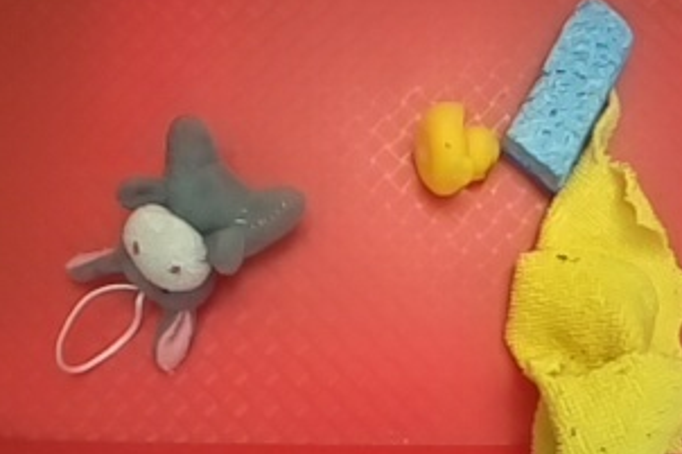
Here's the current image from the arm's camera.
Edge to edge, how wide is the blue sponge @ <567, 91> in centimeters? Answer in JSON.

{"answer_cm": 2.6}

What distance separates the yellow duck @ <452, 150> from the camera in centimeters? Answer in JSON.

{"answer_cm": 26.3}

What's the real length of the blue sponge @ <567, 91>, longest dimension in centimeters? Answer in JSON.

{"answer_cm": 6.9}

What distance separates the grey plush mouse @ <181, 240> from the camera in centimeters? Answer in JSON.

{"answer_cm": 24.9}

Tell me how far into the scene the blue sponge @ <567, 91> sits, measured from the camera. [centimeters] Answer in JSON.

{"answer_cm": 27.2}

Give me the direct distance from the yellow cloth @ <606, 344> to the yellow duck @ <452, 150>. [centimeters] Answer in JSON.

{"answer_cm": 8.6}

